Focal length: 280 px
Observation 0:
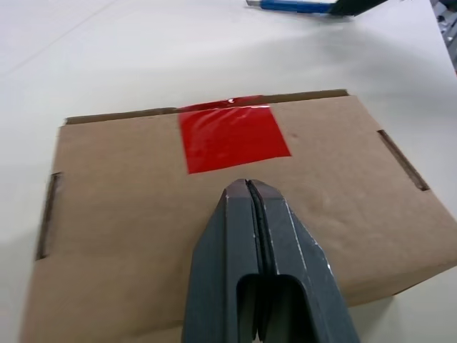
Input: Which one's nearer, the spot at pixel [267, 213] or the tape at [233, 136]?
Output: The spot at pixel [267, 213]
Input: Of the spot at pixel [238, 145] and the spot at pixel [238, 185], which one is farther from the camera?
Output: The spot at pixel [238, 145]
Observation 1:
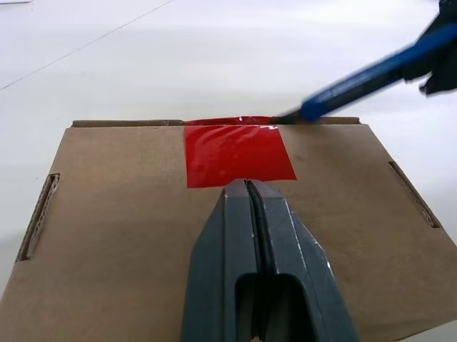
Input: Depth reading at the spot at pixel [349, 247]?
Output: Around 9.9 centimetres
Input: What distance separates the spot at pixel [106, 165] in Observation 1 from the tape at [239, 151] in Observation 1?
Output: Around 5.6 centimetres
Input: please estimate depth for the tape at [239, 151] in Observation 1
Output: Around 12.6 centimetres
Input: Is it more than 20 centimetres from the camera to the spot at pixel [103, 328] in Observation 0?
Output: No
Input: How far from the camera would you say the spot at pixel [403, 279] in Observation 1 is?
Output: Around 9.3 centimetres
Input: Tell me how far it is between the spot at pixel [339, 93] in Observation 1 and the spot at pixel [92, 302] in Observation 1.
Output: Around 13.7 centimetres
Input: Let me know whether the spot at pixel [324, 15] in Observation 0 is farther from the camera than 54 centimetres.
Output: No
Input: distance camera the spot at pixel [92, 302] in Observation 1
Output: Around 8.1 centimetres
